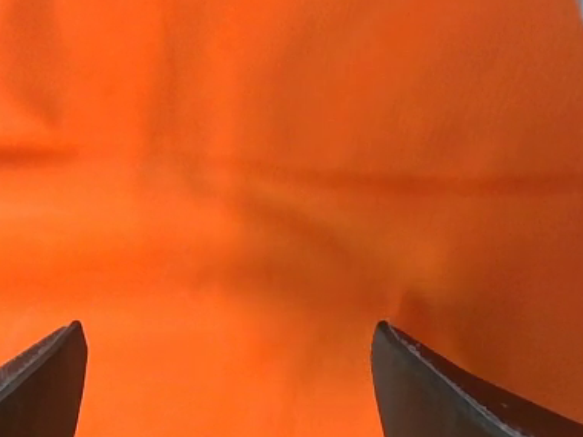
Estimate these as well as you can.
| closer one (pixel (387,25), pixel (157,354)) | pixel (387,25) |
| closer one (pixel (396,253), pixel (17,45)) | pixel (396,253) |
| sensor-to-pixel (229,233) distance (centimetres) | 17.5 |
